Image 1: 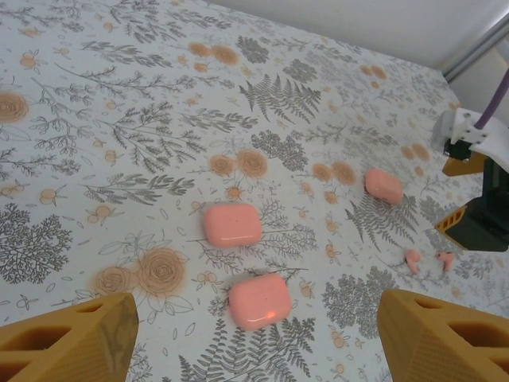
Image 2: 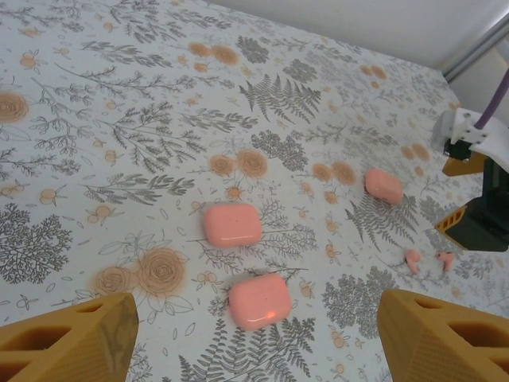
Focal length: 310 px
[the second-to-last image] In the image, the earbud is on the right.
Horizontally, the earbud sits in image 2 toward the right.
